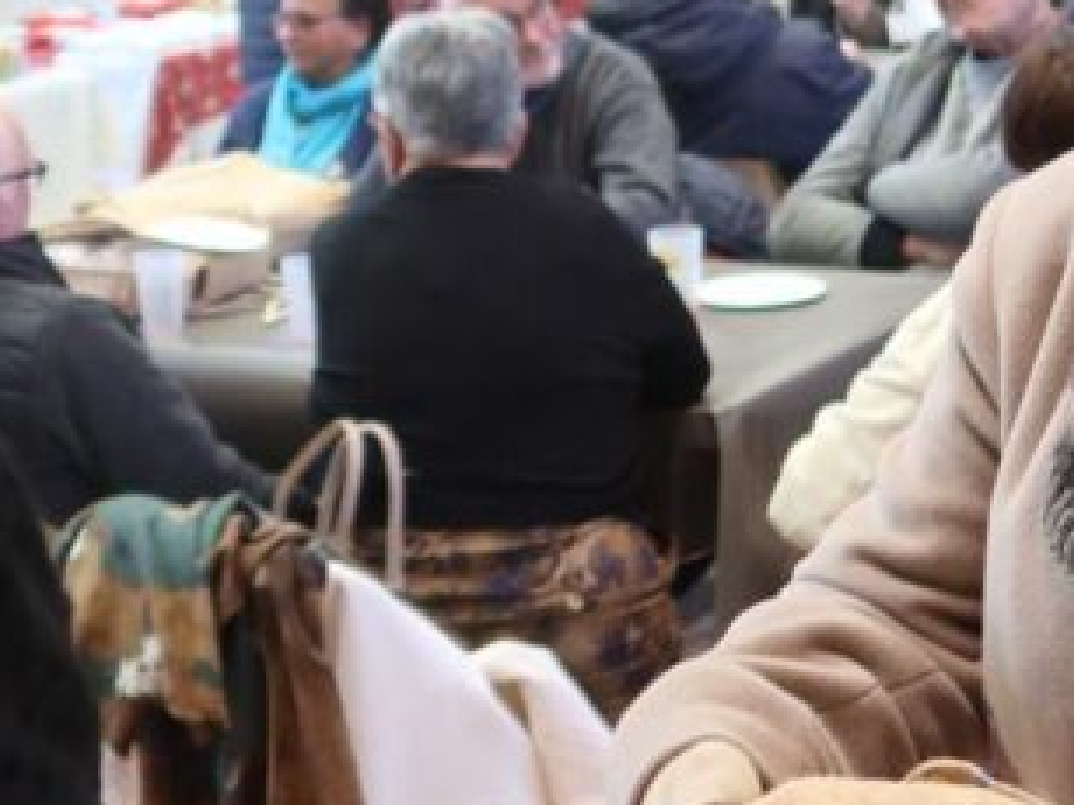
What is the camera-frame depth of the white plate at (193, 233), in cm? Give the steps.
Opposite edges: (131, 228), (271, 243)
Actual size parallel to the image plane ≈ 23.9 cm
Size in pixels = √((271 - 131)² + (243 - 228)²) = 141 px
Focal length ≈ 2880 px
Distance from the camera = focal length × actual size / size in pixels = 2880 × 23.9 / 141 = 488.2 cm
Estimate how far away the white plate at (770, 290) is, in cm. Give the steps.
Opposite edges: (697, 290), (827, 290)
Actual size parallel to the image plane ≈ 21.4 cm
Size in pixels = 827 - 697 = 130 px
Distance from the camera = focal length × actual size / size in pixels = 2880 × 21.4 / 130 = 474.1 cm
